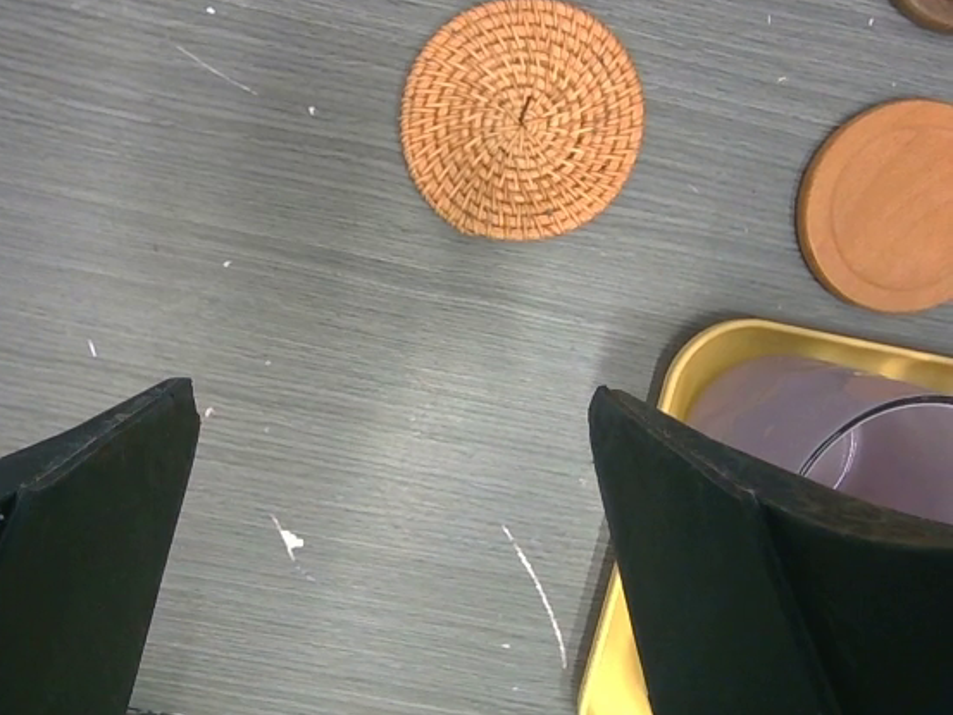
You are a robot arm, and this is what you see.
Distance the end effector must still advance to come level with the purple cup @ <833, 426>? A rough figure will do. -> 0.03 m.
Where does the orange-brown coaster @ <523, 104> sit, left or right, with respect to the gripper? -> Right.
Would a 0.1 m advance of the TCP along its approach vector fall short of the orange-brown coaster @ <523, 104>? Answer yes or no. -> Yes.
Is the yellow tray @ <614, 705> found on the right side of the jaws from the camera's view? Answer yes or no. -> Yes.
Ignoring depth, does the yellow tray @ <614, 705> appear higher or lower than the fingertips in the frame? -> Lower.
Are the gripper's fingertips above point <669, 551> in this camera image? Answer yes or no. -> Yes.
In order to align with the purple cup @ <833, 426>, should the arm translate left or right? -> Right.
